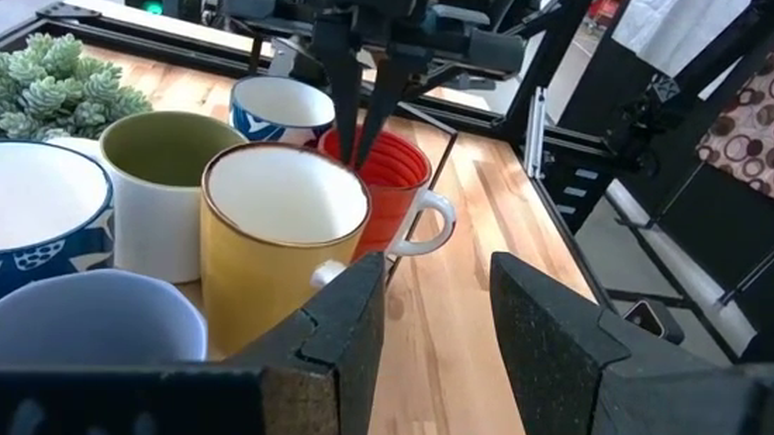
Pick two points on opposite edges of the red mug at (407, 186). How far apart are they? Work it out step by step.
Actual size ≈ 8.9 cm
Endpoints: (403, 255), (411, 143)
Size in the image = √((411 − 403)² + (255 − 143)²) = 112 px
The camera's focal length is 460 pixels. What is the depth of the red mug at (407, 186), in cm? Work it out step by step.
Depth = focal length × actual size / size in the image = 460 × 8.9 / 112 = 36.6 cm
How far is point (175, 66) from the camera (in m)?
0.676
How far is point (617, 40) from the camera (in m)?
2.683
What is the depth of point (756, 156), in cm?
194.7
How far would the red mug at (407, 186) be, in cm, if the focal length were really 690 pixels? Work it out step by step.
Depth = focal length × actual size / size in the image = 690 × 8.9 / 112 = 54.8 cm
